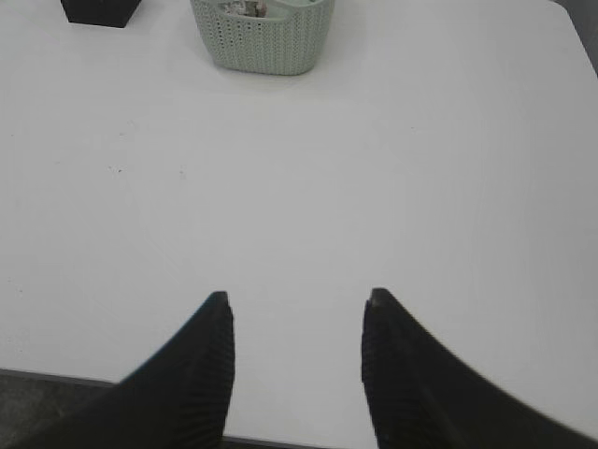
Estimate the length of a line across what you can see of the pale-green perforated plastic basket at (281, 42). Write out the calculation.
Physical size: about 13.2 cm
Edge pixels: (202, 37), (325, 37)
Apparent size = 325 - 202 = 123 px
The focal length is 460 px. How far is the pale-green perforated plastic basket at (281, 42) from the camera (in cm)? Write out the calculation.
Depth = focal length * physical size / apparent size = 460 * 13.2 / 123 = 49.4 cm
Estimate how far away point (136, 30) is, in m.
0.57
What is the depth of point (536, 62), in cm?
55.3
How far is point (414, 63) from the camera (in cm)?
54.9
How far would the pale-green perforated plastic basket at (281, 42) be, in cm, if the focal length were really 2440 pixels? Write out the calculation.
Depth = focal length * physical size / apparent size = 2440 * 13.2 / 123 = 261.9 cm
